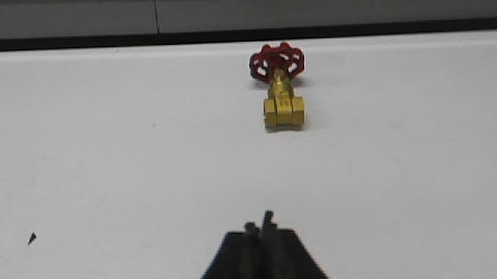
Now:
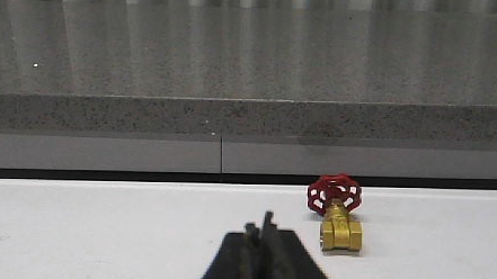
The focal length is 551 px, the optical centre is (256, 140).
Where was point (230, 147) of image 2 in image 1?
[164, 6]
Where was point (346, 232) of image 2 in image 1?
[289, 109]
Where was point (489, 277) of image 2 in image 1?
[424, 143]
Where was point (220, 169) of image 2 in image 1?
[156, 30]
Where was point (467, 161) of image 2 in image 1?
[415, 5]
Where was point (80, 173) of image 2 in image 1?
[3, 43]
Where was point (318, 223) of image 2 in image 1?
[261, 93]
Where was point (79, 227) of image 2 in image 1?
[14, 116]
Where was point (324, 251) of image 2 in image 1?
[267, 128]
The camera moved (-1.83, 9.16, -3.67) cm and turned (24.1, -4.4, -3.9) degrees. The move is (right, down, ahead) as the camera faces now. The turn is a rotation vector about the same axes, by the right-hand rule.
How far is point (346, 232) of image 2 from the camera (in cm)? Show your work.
Same point in image 1: (289, 109)
Lens distortion: small
With the camera's turn undone = (289, 109) rotated by (-24.1, 4.4, 3.9) degrees = (330, 355)
Shift in y = 355 − 232 = 123 px
Pixels from centre = 355 − 140 = 215 px
Depth = (focal length × move down − pixels from centre × move ahead) / shift = (551 × 9.16 − 215 × (-3.67)) / 123 = (5047.16 − (-789.05)) / 123 = 5836.21 / 123 = 47.4 cm
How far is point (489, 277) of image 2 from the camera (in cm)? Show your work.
Same point in image 1: (424, 143)
Lens distortion: small
With the camera's turn undone = (424, 143) rotated by (-24.1, 4.4, 3.9) degrees = (483, 409)
Shift in y = 409 − 277 = 132 px
Pixels from centre = 409 − 140 = 269 px
Depth = (focal length × move down − pixels from centre × move ahead) / shift = (551 × 9.16 − 269 × (-3.67)) / 132 = (5047.16 − (-987.23)) / 132 = 6034.39 / 132 = 45.7 cm
